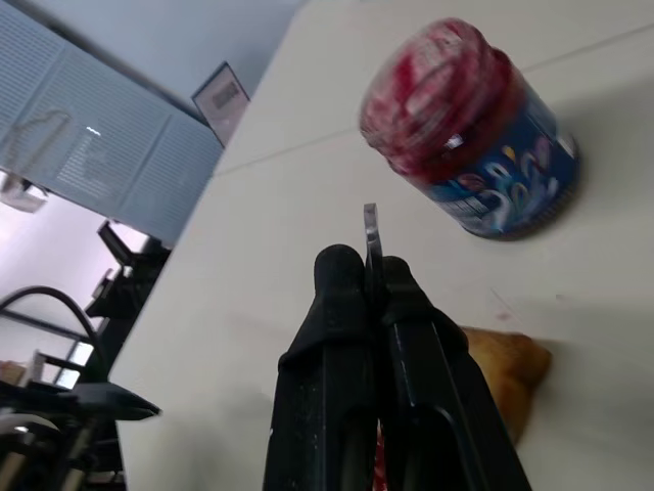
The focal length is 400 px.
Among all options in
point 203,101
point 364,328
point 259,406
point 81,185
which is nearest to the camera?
point 364,328

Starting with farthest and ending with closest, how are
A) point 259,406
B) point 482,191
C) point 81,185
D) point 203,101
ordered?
point 81,185 > point 203,101 > point 259,406 > point 482,191

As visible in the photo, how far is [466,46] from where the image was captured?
0.14 metres

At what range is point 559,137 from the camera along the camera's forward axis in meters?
0.15

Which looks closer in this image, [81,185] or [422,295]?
[422,295]

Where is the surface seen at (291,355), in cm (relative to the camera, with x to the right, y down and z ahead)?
(-0.5, 1.8, 6.6)

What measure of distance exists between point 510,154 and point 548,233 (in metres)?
0.04

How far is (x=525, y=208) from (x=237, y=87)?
925 mm

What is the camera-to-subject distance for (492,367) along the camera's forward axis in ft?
0.47

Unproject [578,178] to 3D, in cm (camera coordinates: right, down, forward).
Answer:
(10.7, -2.9, 16.8)

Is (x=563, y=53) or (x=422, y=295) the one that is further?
(x=563, y=53)

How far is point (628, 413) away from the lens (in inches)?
4.73

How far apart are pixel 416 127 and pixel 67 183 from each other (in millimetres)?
1456

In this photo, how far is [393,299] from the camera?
0.243 feet

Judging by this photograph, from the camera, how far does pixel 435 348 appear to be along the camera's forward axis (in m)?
0.07

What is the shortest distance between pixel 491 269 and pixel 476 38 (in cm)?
9.6

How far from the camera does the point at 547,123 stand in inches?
5.80

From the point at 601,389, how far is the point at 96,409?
0.24 m

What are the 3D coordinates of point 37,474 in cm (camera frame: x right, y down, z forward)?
(-15.1, 11.9, 21.2)

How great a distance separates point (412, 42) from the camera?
0.529ft

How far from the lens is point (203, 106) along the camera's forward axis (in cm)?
114.6

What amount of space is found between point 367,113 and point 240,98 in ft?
2.92
